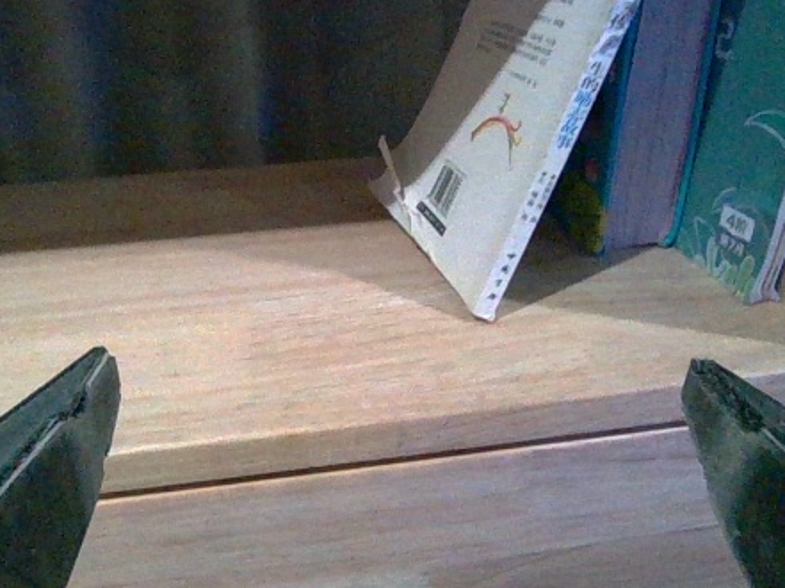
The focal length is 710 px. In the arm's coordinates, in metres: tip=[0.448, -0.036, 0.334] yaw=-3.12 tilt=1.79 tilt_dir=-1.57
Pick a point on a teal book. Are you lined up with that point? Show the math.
Teal book: pixel (775, 61)
Where the gripper would land if it went straight down: below the picture
Error right in the picture ~ 0.163 m
Error up in the picture ~ 0.187 m
Picture right, in the arm's axes = (cos(yaw), sin(yaw)) = (cos(-3.12), sin(-3.12)) = (-1.000, -0.022)
Picture up, in the arm's axes = (-sin(yaw), cos(yaw)) = (0.022, -1.000)
Move = error right * picture right + error up * picture up = 0.163 * (-1.000, -0.022) + 0.187 * (0.022, -1.000) = (-0.159, -0.191) m
Goal = tip + move = (0.448, -0.036) + (-0.159, -0.191) = (0.289, -0.227) m
Distance to move = sqrt((-0.159)**2 + (-0.191)**2) = 0.249 m
Lined up (within 0.02 m)? 0.249 >= 0.02, so no
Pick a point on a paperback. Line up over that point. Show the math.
Paperback: pixel (552, 61)
Where the gripper would land if it went straight down: below the picture
Error right in the picture ~ 0.080 m
Error up in the picture ~ 0.196 m
Picture right, in the arm's axes = (cos(yaw), sin(yaw)) = (cos(-3.12), sin(-3.12)) = (-1.000, -0.022)
Picture up, in the arm's axes = (-sin(yaw), cos(yaw)) = (0.022, -1.000)
Move = error right * picture right + error up * picture up = 0.080 * (-1.000, -0.022) + 0.196 * (0.022, -1.000) = (-0.076, -0.198) m
Goal = tip + move = (0.448, -0.036) + (-0.076, -0.198) = (0.372, -0.234) m
Distance to move = sqrt((-0.076)**2 + (-0.198)**2) = 0.212 m
Lined up already (within 0.02 m)? 0.212 >= 0.02, so no
